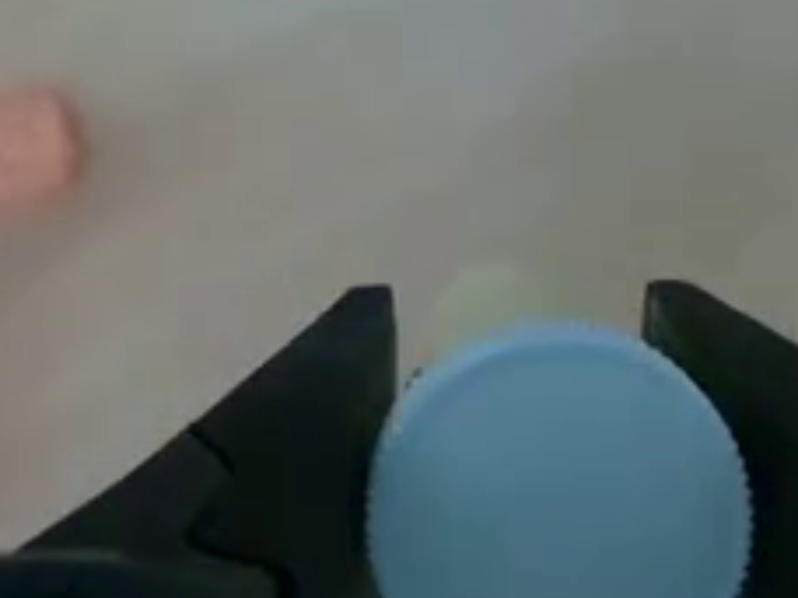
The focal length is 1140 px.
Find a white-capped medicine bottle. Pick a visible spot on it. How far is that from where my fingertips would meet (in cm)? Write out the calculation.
Where the fingertips would meet: at (518, 338), depth ≈ 11.0 cm
White-capped medicine bottle: at (558, 519), depth ≈ 7.7 cm
Forward = object depth - fingertip depth = 7.7 - 11.0 = -3.3 cm
Right of the fingertips ≈ 0.0 cm
Down from the fingertips ≈ 0.7 cm
Total distance = √(forward² + right² + down²) = √((-3.3)² + 0.0² + 0.7²) = 3.4 cm
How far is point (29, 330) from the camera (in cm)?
21.6
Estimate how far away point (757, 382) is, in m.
0.082
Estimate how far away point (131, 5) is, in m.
0.210
